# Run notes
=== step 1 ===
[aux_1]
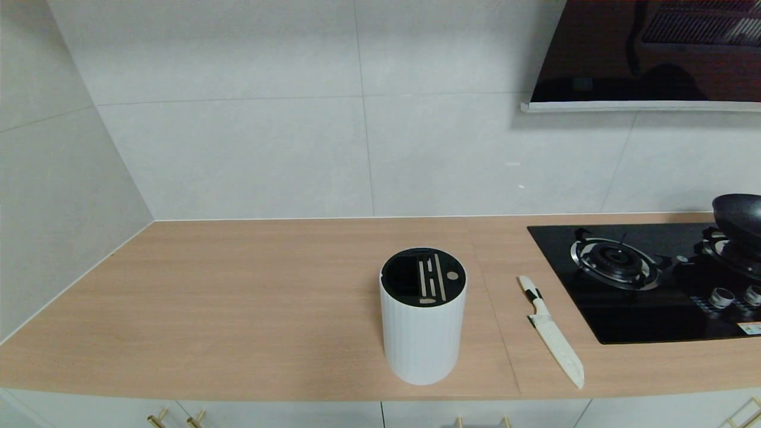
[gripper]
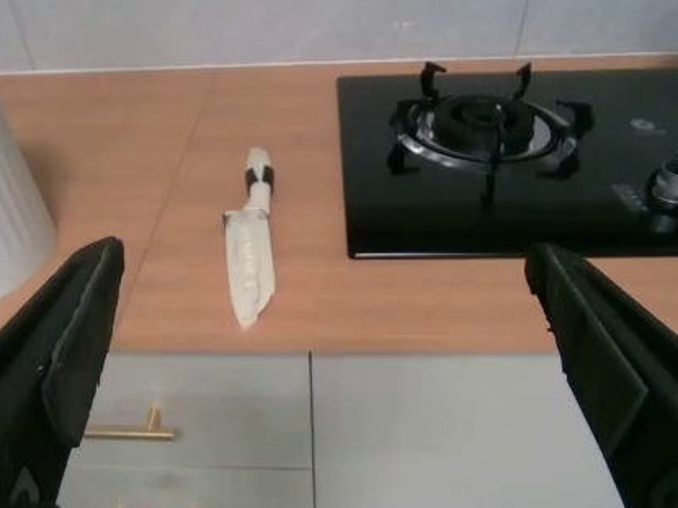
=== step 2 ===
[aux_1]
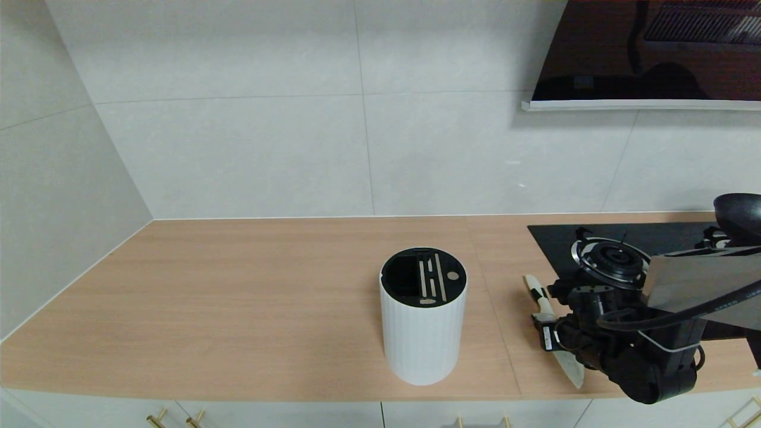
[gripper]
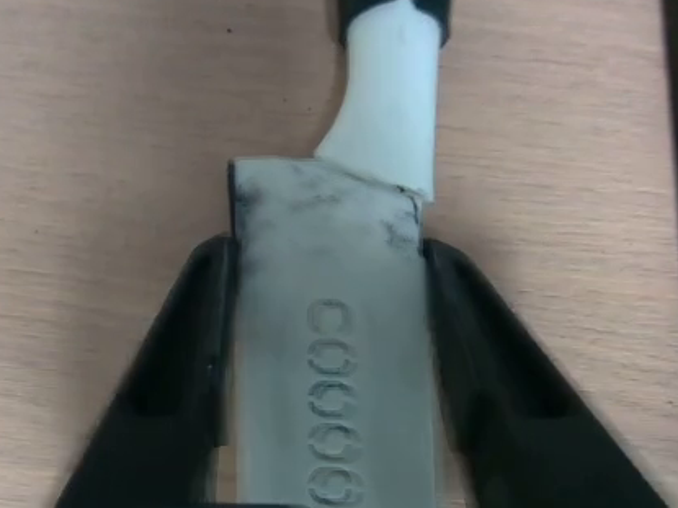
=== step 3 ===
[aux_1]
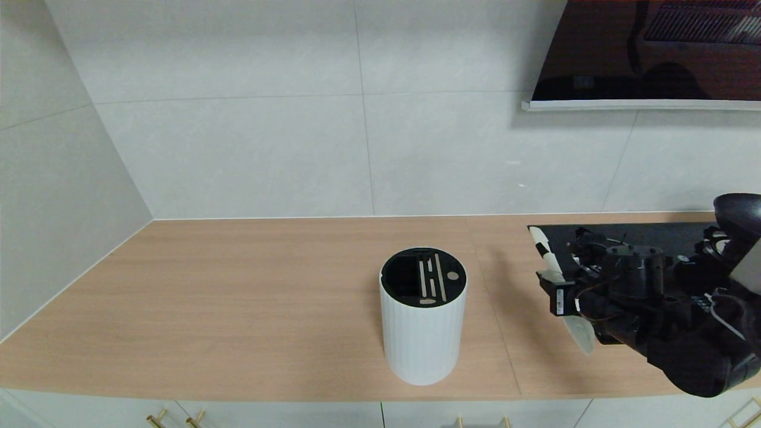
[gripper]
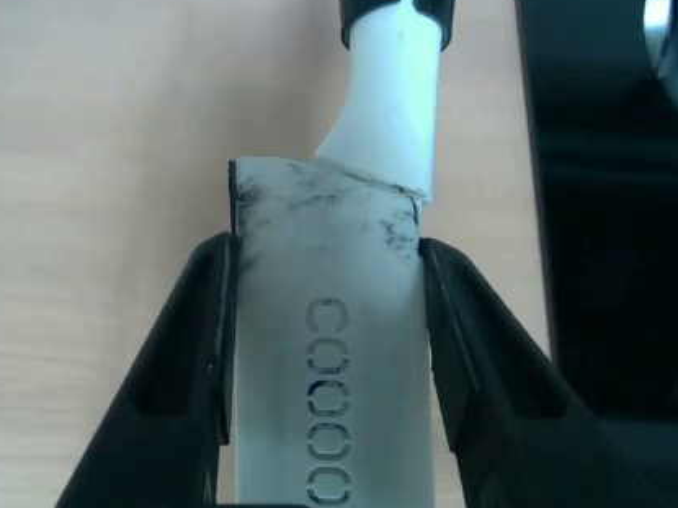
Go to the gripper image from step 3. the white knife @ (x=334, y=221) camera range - 13.5 cm
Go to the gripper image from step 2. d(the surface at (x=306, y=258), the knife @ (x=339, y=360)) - 2.6 cm
